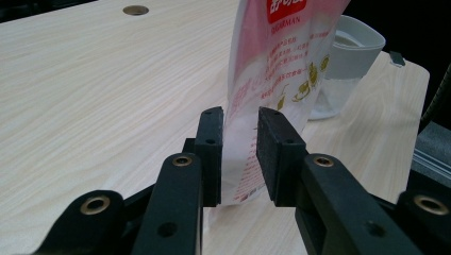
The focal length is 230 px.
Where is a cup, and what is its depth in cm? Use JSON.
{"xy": [344, 66], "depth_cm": 23.0}
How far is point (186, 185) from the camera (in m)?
0.064
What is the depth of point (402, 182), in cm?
24.6
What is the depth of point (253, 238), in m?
0.190
